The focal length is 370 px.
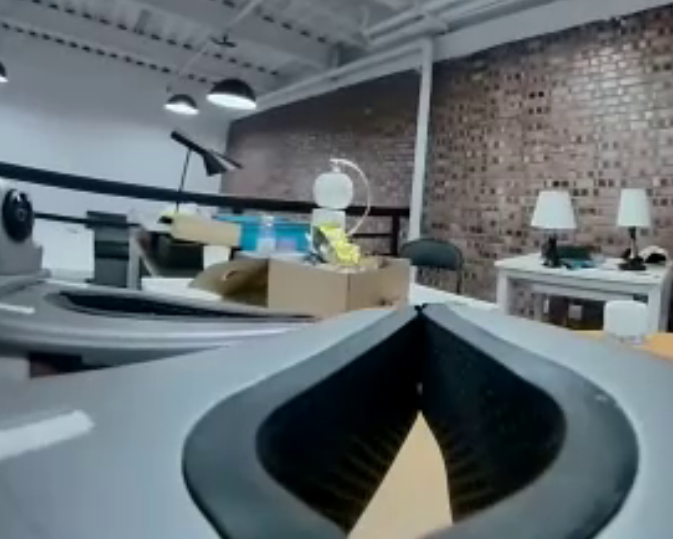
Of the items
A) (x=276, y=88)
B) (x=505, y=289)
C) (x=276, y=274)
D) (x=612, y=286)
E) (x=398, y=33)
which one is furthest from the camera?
(x=276, y=88)

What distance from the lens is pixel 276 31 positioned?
375.6 centimetres

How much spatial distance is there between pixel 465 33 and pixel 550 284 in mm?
2308

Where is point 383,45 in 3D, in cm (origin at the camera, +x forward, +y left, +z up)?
(333.3, -42.2, 224.8)

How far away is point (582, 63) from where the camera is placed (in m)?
1.88

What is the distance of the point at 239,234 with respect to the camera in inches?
55.99

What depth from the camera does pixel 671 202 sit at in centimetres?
162.1

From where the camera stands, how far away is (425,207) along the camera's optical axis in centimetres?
318.7

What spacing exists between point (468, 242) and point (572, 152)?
1079mm

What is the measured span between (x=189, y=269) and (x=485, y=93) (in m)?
2.49

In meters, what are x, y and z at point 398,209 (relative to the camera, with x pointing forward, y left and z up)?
(3.111, -0.511, 0.482)

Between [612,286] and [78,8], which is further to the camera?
[78,8]

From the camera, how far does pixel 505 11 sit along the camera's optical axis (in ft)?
7.48

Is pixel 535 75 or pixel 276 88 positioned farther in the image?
pixel 276 88

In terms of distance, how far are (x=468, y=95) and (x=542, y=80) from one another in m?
0.69

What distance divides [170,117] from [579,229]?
586.8cm

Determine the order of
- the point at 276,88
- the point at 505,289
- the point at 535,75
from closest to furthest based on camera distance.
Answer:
the point at 505,289 → the point at 535,75 → the point at 276,88

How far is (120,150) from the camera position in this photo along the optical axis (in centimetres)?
532.3

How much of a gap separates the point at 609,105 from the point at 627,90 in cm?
15.0

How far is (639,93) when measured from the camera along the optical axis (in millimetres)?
1627

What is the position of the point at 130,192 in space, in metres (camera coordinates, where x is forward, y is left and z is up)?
(2.053, 1.171, 0.361)

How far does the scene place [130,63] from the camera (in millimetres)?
4971
